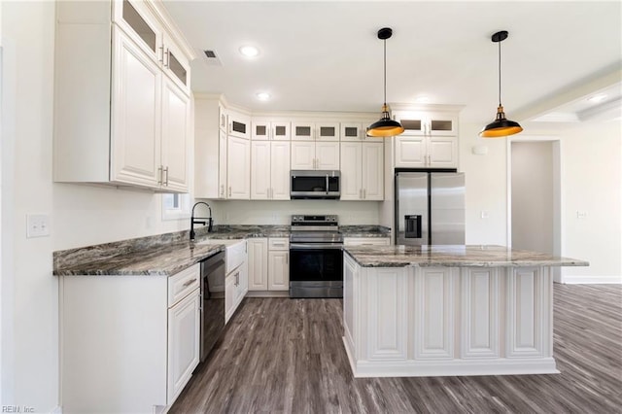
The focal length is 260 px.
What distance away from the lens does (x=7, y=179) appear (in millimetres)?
1237

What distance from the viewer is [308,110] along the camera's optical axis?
12.5 feet

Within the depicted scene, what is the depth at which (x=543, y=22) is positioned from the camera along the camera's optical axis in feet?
6.64

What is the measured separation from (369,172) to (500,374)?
271cm

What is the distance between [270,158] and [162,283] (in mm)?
2679

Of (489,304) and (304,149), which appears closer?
(489,304)

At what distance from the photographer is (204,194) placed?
3477 millimetres

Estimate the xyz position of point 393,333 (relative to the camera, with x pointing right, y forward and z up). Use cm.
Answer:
(60, 192, -93)

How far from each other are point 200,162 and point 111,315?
2350 mm

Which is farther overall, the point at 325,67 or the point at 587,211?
the point at 587,211

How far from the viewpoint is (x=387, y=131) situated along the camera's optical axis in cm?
226

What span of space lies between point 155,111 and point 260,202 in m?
2.51

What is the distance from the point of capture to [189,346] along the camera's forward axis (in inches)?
69.5

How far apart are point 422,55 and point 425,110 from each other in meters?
1.36

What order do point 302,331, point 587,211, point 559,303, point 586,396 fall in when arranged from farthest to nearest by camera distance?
1. point 587,211
2. point 559,303
3. point 302,331
4. point 586,396

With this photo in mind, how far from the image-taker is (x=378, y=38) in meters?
2.20

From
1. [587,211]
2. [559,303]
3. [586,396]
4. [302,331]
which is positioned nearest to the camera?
[586,396]

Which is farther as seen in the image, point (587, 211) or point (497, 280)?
point (587, 211)

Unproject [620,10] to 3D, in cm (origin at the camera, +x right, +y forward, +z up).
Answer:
(226, 192, 144)

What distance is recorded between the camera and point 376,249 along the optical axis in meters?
2.23

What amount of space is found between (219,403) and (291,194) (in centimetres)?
265

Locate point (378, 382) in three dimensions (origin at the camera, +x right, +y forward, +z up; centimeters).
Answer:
(48, 185, -124)

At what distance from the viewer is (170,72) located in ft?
6.69
